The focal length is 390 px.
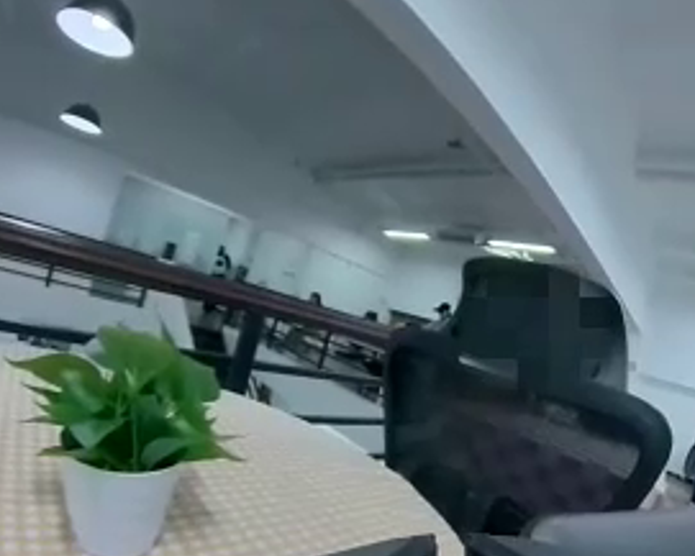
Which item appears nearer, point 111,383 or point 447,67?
point 111,383

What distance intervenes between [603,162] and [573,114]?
2.518 ft

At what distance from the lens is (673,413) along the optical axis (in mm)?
3864

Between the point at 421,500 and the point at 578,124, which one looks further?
the point at 578,124

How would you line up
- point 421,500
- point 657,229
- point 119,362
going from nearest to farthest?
point 119,362, point 421,500, point 657,229

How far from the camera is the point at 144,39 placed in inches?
139.12

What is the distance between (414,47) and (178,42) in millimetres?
3138

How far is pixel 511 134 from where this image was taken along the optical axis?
1881 millimetres

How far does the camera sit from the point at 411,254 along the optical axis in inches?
234.85

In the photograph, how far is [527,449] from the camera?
0.487 metres

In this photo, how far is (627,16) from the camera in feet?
6.643

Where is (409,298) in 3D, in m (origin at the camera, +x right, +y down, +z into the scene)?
(0.914, 0.301, 5.818)

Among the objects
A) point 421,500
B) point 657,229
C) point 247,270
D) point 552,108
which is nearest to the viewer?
point 421,500

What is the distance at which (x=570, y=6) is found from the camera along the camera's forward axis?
2008mm

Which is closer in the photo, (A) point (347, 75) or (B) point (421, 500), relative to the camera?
(B) point (421, 500)

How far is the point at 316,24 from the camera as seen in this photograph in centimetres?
301.0

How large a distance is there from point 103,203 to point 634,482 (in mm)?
5836

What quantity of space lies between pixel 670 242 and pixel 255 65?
17.965 ft

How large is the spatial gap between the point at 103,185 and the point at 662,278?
7.773m

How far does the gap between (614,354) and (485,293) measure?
0.713 ft

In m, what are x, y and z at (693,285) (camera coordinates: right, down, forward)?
(4.876, -0.072, 4.163)

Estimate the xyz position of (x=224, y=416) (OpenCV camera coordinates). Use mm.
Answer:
(-237, 250, 703)

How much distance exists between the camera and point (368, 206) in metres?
6.008
